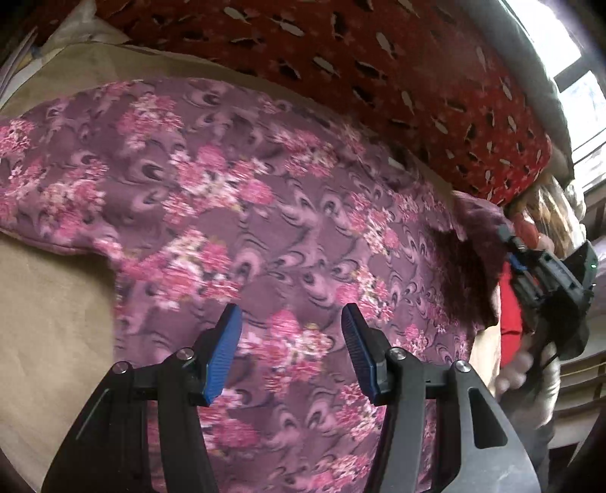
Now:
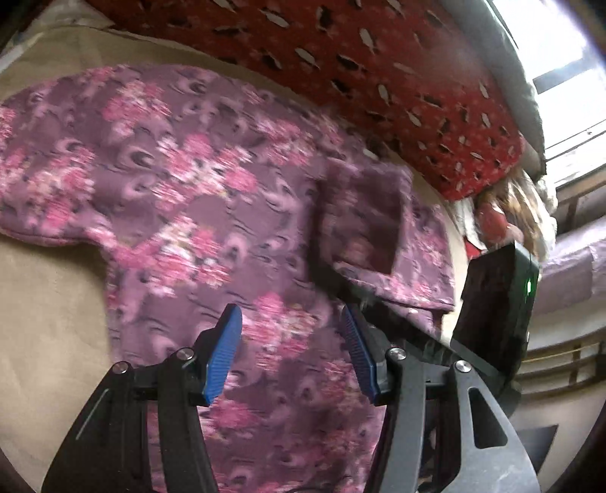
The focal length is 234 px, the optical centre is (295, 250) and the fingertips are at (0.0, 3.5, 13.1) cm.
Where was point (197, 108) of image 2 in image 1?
[211, 120]
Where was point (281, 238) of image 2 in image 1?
[297, 253]
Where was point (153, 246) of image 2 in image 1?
[161, 259]
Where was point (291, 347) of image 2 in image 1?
[302, 369]
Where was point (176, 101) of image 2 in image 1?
[189, 113]
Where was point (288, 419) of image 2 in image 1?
[295, 442]
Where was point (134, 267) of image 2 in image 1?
[141, 279]
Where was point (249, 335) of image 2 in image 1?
[258, 354]
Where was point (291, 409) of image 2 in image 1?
[299, 432]
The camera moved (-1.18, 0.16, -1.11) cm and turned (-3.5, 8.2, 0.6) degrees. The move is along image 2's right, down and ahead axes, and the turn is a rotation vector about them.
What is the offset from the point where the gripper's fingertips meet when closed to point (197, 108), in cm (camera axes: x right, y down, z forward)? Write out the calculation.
In image 1: (211, 120)
Lens distortion: too large to triangulate
Depth ≈ 15.4 cm
Right of the camera ≈ -8.1 cm
Down from the camera ≈ -11.6 cm
Offset = (right, down, depth) − fingertips = (-8.1, -11.6, 15.4) − (0.0, 3.5, 13.1) = (-8.1, -15.1, 2.3) cm
Between the fingers? no
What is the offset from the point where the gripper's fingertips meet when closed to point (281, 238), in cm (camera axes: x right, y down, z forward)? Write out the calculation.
In image 1: (297, 253)
Lens distortion: small
Without the rotation = (297, 253) rotated by (3.5, -8.2, -0.6) degrees = (263, 239)
Disparity in x = 263 − 281 = -18 px
Pixels from centre = 263 − 295 = -32 px
Depth = (focal length × move right − pixels from centre × move ahead) / disparity = (234 × (-1.18) − (-32) × (-1.11)) / (-18) = (-276.12 − 35.52) / (-18) = -311.64 / (-18) = 17.3 cm
Right of the camera = (x − centre x) × depth / focal length = (281 − 295) × 17.3 / 234 = -1.0 cm
Down from the camera = (y − centre y) × depth / focal length = (238 − 250) × 17.3 / 234 = -0.9 cm
Offset = (right, down, depth) − fingertips = (-1.0, -0.9, 17.3) − (0.0, 3.5, 13.1) = (-1.0, -4.4, 4.2) cm
Between the fingers? no
